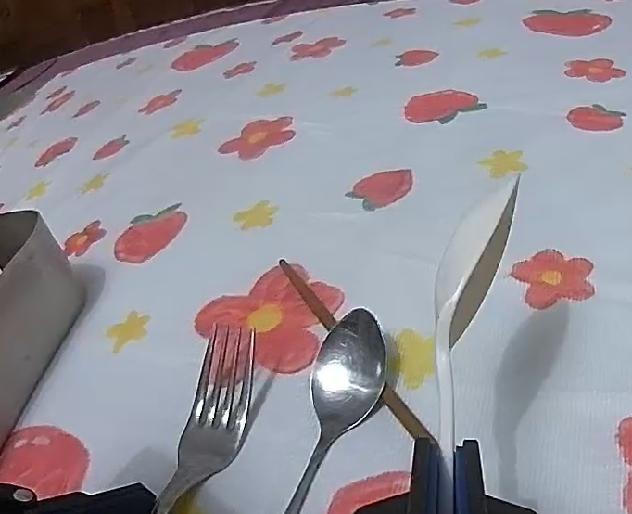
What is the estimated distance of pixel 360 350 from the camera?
0.20 m

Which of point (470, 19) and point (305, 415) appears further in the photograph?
point (470, 19)

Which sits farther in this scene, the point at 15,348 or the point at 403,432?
the point at 15,348

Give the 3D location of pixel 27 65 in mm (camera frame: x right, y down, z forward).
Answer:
(-1052, -683, 1766)

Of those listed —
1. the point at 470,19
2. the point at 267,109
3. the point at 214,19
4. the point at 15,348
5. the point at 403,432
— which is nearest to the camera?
the point at 403,432

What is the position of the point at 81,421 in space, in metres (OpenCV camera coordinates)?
(-0.110, 0.070, 0.238)

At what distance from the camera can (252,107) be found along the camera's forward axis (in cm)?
44.4

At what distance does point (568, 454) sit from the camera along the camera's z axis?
161 mm

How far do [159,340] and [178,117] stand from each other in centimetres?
27.3

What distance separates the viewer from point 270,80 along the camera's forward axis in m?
0.48

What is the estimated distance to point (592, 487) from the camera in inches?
5.87

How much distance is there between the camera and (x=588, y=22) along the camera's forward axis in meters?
0.44

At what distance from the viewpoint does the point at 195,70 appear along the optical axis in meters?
0.58

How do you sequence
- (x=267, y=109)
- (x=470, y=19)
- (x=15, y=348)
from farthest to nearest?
(x=470, y=19)
(x=267, y=109)
(x=15, y=348)

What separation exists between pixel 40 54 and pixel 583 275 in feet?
6.50

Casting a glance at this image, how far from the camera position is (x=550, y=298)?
212 mm

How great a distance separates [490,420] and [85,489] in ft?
0.54

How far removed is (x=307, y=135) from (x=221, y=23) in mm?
968

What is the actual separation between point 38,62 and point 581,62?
1.88 metres

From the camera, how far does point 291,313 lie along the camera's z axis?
0.25 m

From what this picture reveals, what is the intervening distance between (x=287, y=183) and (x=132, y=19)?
1443 mm

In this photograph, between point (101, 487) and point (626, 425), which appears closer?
point (626, 425)

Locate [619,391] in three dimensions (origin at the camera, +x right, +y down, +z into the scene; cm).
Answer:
(10.2, 4.5, 17.1)
